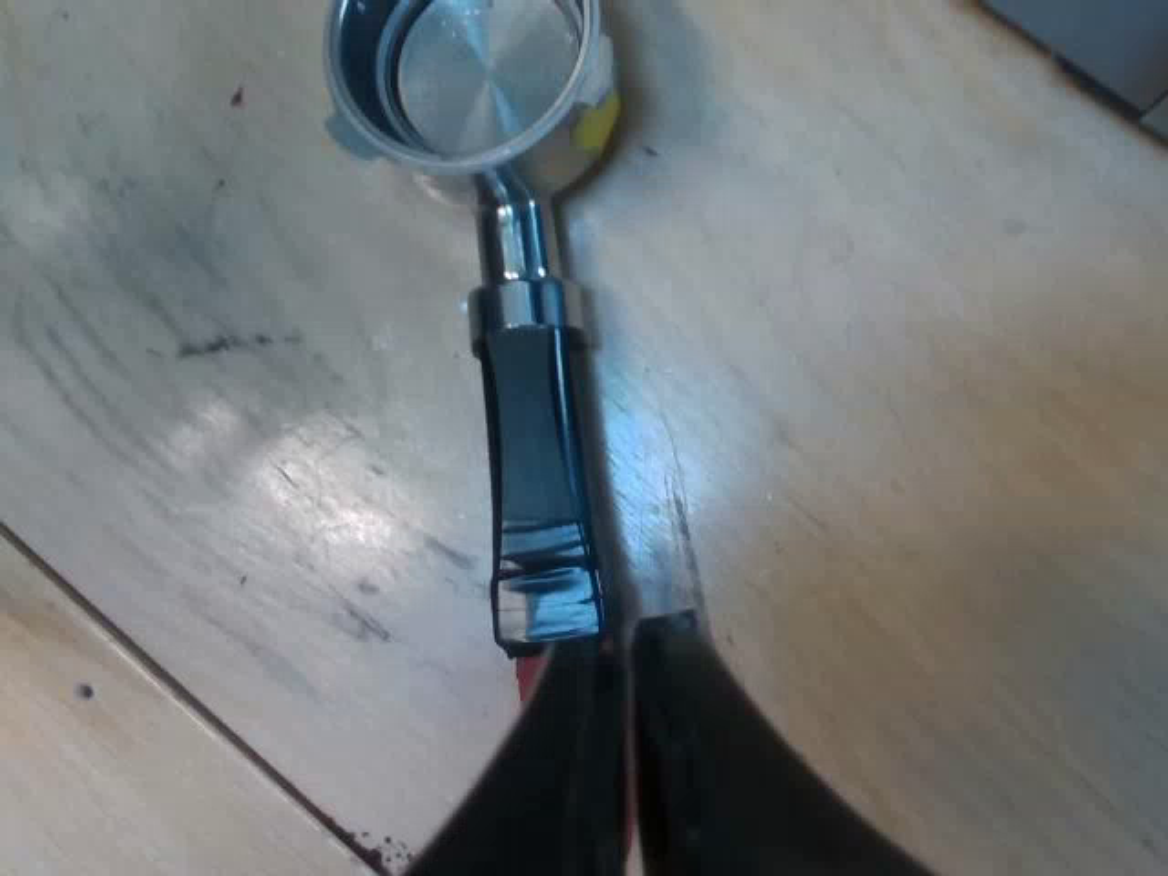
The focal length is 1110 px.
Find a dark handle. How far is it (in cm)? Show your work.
Location: (544, 583)
Opposite edges: (494, 494), (584, 485)
Size in pixels = sqrt((584 - 494)^2 + (494 - 485)^2) = 90 px
Physical size ≈ 2.0 cm
Distance from the camera = focal length * physical size / size in pixels = 1110 * 2.0 / 90 = 24.7 cm
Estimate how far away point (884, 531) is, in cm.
25.8
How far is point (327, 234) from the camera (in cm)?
27.7
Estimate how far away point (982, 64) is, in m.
0.26
